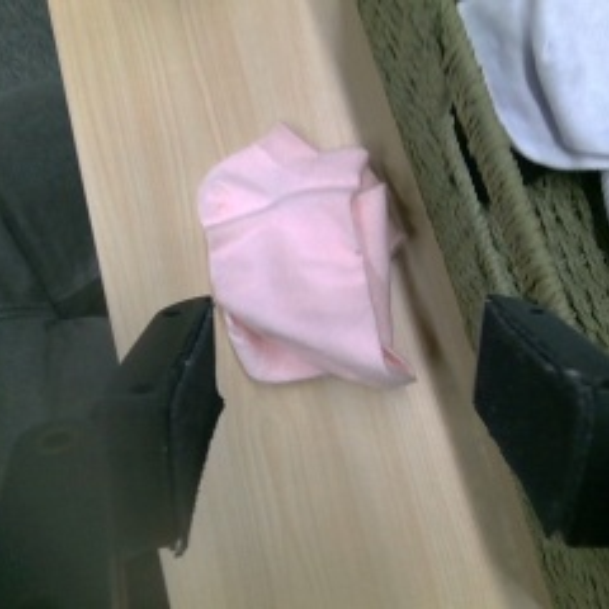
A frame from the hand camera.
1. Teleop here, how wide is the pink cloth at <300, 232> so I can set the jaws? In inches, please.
3.7 in
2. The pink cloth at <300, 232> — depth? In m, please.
0.280 m
